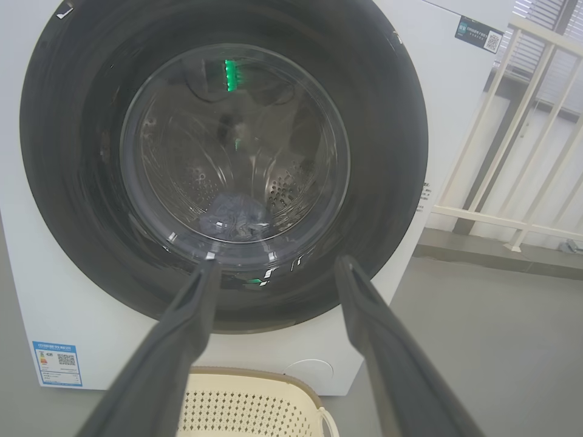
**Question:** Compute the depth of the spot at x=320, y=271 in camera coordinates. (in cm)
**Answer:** About 44.5 cm.

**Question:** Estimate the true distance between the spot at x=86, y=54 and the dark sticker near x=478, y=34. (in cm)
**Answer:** About 44.9 cm.

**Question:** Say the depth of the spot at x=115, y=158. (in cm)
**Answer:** About 37.2 cm.

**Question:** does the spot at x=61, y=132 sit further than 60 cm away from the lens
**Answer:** Nope.

